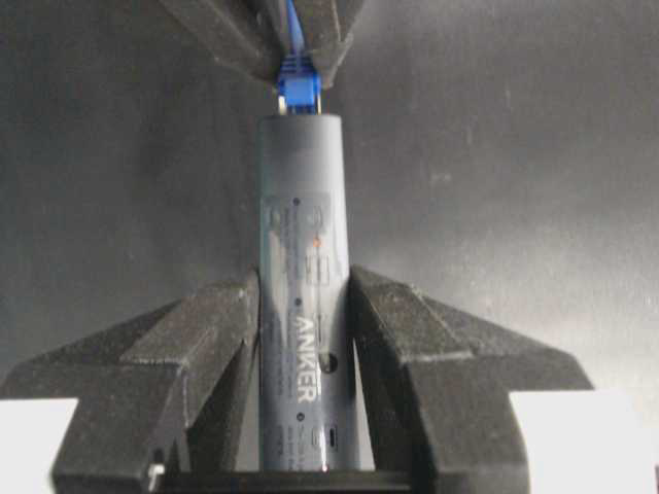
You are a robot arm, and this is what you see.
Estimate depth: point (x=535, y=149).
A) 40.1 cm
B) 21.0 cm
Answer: B
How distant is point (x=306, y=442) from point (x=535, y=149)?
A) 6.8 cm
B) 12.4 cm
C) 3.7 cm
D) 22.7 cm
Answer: B
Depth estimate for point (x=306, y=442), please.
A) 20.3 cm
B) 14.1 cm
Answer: B
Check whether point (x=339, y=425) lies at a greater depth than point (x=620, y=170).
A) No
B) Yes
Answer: A
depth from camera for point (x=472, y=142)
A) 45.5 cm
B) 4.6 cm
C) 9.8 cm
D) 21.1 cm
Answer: D
